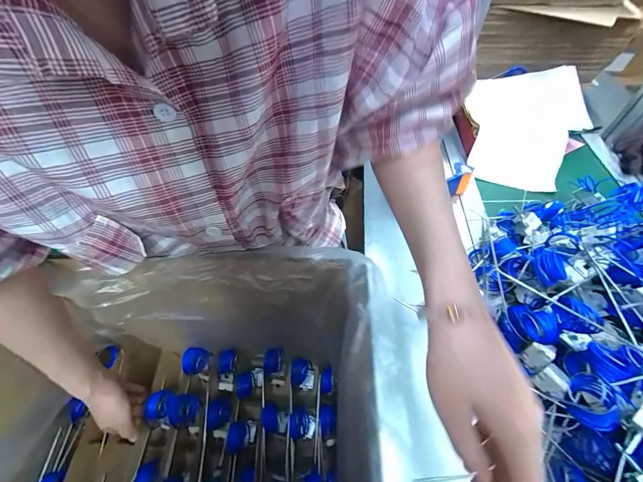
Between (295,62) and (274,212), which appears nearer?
(295,62)

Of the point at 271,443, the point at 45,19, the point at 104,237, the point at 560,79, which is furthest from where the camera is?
the point at 560,79

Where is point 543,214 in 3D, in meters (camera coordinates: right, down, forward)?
(0.448, -0.053, 0.578)

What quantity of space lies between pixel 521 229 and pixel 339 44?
54.0 centimetres

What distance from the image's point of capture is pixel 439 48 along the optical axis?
8.11 inches

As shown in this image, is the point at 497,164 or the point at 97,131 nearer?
the point at 97,131

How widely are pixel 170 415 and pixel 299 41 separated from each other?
0.569 meters

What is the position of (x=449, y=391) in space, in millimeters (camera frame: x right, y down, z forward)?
(85, 99, 188)

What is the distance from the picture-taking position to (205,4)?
13.0 centimetres

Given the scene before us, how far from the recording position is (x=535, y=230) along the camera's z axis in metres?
0.545

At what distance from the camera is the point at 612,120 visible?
796 mm

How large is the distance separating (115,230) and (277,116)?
0.164m

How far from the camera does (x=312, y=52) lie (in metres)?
0.177

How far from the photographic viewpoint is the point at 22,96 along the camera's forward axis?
151 millimetres

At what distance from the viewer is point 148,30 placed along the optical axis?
0.442ft

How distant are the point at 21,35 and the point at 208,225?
0.139 m

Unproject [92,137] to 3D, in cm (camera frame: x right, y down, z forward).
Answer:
(-13.9, -6.3, 17.4)

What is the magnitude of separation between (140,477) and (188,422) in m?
0.088

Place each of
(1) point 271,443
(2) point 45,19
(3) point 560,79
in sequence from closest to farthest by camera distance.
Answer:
(2) point 45,19 < (1) point 271,443 < (3) point 560,79

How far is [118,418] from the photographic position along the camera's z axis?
40.2 cm

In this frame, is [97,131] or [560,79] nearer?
[97,131]

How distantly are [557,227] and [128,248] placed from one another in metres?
0.685

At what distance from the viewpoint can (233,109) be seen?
0.183 metres
